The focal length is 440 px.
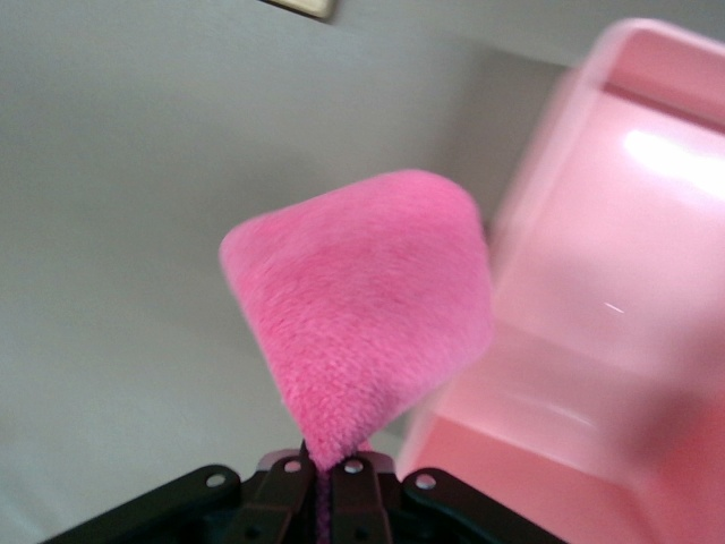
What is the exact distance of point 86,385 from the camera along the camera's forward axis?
0.455m

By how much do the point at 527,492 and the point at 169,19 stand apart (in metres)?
0.461

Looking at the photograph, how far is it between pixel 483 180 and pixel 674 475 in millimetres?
289

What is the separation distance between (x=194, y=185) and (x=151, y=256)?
0.082 metres

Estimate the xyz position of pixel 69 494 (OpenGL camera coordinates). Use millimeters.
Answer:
(-350, -262, -514)

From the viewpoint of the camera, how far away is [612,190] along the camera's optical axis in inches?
12.47

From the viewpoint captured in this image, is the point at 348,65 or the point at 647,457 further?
the point at 647,457

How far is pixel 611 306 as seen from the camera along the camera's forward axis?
1.130 ft

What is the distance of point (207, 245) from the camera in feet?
1.251

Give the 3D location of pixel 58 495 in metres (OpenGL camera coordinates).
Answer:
(-0.366, -0.265, -0.518)

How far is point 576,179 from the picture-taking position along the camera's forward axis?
0.318m

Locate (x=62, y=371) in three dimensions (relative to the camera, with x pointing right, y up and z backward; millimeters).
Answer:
(-316, -102, -453)

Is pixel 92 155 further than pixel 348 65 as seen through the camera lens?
Yes

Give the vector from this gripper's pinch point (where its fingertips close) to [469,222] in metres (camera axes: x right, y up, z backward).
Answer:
(0.053, 0.080, -0.013)

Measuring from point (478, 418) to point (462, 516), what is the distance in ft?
1.048

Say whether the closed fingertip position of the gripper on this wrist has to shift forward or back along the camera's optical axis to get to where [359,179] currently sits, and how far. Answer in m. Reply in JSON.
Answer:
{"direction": "forward", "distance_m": 0.180}

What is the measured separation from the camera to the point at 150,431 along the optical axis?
0.462 meters

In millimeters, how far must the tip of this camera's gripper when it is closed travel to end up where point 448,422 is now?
260

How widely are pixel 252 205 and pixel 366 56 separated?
14.7 centimetres

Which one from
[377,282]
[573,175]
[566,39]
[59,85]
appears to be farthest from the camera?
[59,85]

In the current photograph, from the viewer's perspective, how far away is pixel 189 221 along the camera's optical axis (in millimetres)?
376

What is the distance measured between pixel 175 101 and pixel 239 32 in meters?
0.075

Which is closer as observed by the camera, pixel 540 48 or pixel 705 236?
pixel 540 48

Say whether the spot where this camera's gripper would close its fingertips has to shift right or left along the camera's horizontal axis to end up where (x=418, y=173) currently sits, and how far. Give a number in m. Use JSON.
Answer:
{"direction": "right", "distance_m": 0.033}

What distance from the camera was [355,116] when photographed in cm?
32.8

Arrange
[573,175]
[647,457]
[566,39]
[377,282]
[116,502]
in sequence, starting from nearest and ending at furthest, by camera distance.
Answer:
[377,282] → [566,39] → [573,175] → [647,457] → [116,502]

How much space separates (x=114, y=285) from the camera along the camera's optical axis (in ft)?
1.342
